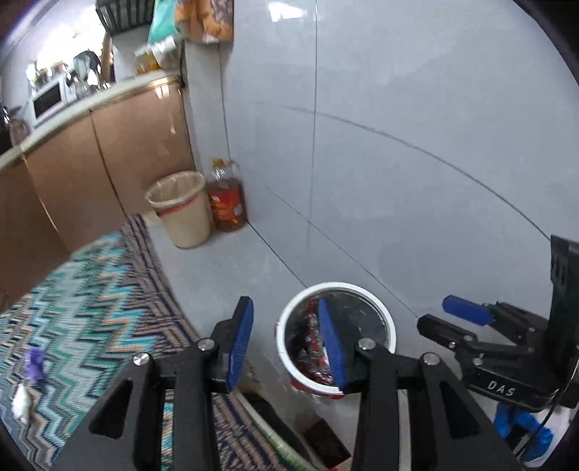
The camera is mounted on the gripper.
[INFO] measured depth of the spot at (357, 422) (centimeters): 45.8
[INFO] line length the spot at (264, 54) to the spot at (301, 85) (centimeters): 18.5
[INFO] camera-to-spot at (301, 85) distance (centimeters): 39.8
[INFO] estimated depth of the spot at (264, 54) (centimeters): 43.3
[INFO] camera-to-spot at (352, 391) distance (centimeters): 6.6
